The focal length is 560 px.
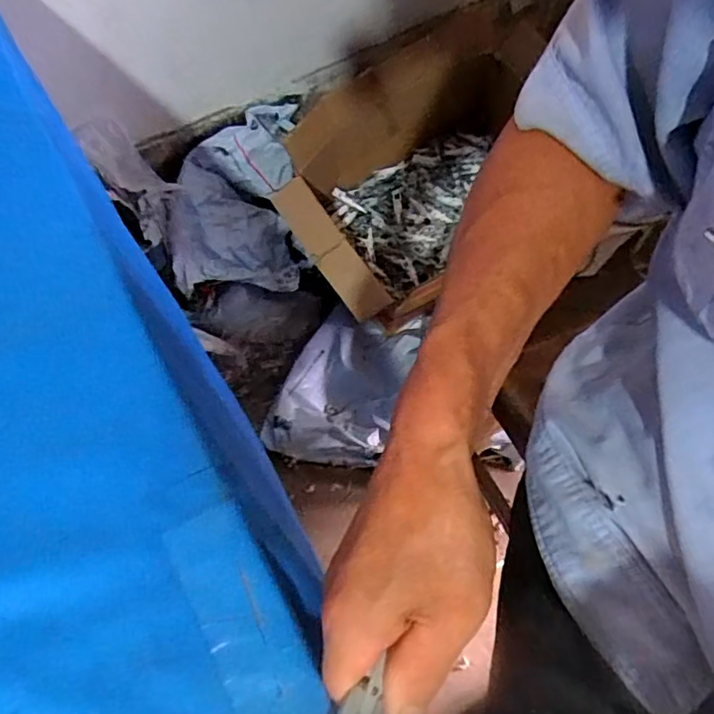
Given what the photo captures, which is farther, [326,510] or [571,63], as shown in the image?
[326,510]

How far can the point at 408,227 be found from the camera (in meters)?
1.01

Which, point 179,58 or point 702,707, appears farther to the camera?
point 179,58

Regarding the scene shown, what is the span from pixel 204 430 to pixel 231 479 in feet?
0.12

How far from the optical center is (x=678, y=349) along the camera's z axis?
322mm

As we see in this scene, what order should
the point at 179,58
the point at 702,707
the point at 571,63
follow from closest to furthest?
the point at 571,63 < the point at 702,707 < the point at 179,58

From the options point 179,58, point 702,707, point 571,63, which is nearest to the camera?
point 571,63

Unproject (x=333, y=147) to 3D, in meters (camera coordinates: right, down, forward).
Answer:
(-0.039, -0.349, 0.925)

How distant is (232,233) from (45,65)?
342mm

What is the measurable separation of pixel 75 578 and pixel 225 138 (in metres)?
0.75

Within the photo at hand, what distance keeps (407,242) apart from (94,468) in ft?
2.54

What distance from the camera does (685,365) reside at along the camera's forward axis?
1.044 feet

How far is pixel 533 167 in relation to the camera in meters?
0.29

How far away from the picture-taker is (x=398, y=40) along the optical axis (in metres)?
0.95

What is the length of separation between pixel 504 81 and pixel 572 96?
82.8 centimetres

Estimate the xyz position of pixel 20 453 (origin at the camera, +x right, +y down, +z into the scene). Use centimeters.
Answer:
(-18.8, 5.4, 31.4)

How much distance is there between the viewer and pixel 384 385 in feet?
3.16

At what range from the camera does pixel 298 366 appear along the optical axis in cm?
99.9

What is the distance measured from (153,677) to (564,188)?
0.32m

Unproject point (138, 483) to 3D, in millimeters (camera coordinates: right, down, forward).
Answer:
(-118, 68, 306)

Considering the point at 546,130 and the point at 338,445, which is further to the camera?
the point at 338,445

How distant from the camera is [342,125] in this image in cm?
89.2

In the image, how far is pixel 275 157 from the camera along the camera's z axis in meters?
0.93
